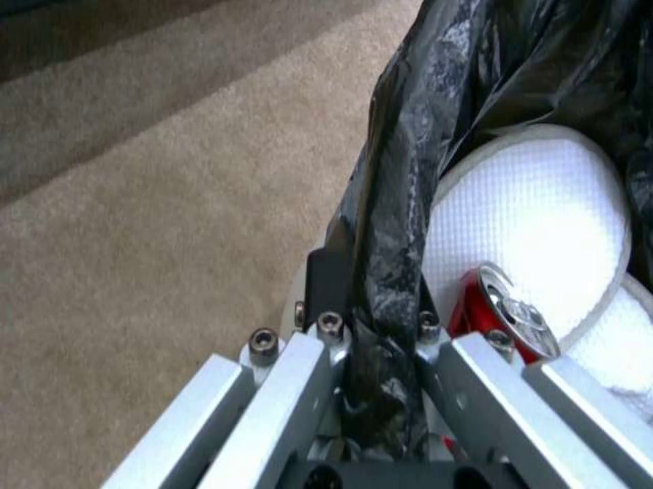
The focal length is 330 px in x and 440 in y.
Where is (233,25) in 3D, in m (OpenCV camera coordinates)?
(-0.166, -0.294, 0.602)

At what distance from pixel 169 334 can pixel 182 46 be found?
1.180 ft

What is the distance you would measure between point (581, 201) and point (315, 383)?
189 mm

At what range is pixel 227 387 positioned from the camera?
7.9 centimetres

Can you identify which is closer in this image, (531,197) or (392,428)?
(392,428)

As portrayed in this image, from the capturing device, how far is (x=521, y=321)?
171 mm

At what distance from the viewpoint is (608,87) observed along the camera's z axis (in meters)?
0.17

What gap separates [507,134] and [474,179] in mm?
25

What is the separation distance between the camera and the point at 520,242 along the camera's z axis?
7.69 inches

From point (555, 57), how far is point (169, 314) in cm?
41.9

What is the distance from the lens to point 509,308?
175mm

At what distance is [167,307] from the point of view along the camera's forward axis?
0.42 metres

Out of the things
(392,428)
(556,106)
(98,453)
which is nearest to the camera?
(392,428)

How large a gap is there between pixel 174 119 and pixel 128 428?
1.067 feet

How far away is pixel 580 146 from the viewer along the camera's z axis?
0.19 meters

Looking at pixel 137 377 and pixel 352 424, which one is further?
pixel 137 377

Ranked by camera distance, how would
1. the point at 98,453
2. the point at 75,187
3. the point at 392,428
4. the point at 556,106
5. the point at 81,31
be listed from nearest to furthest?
the point at 392,428, the point at 556,106, the point at 98,453, the point at 75,187, the point at 81,31

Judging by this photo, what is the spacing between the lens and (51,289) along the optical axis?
38.1 centimetres

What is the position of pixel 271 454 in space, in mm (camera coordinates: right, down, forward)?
(-10, 30, 63)

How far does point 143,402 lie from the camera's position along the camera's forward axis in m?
0.38

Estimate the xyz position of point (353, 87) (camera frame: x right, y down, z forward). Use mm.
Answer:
(55, -231, 662)

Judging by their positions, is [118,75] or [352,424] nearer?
[352,424]

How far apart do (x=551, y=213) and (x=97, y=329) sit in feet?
1.47
